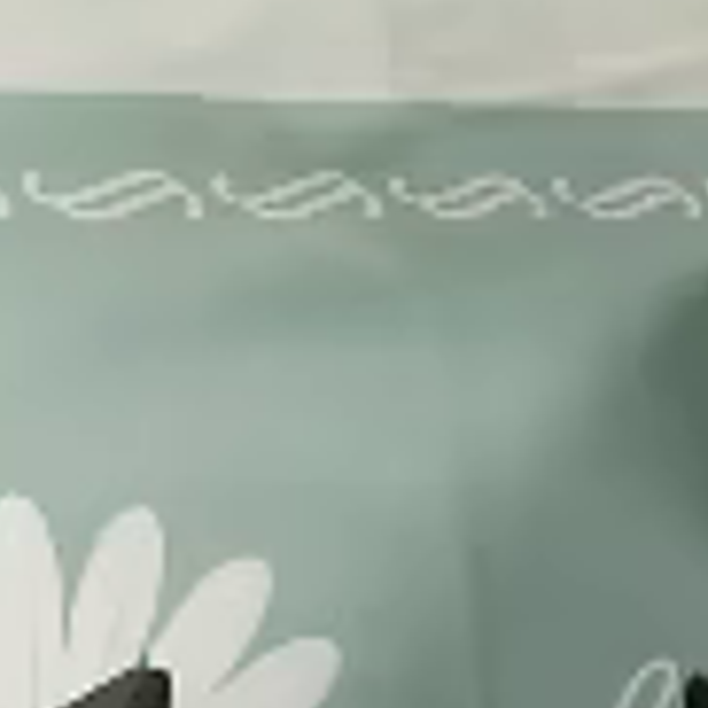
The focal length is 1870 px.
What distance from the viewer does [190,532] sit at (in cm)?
32.9

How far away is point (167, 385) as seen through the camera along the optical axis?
333 mm

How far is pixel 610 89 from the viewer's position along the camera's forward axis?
378 mm

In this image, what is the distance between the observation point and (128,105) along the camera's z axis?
0.342 metres

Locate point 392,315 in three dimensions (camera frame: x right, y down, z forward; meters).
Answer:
(0.007, -0.007, 0.351)

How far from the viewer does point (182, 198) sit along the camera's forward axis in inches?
13.45

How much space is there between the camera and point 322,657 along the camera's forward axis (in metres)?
0.332

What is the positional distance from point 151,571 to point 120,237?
60 mm

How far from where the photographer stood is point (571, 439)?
0.358 metres

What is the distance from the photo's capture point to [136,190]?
0.339m

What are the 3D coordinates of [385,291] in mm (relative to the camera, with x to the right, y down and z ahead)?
(6, -12, 351)

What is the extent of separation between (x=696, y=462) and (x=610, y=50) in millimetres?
85

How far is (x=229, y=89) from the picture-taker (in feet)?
1.146

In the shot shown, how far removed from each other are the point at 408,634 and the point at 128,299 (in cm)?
7.8

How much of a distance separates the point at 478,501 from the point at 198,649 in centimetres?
6.1

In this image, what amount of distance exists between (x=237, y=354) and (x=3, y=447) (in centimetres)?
4.5

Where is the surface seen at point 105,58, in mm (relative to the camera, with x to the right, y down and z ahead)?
(-45, -53, 342)

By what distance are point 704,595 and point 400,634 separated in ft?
0.211
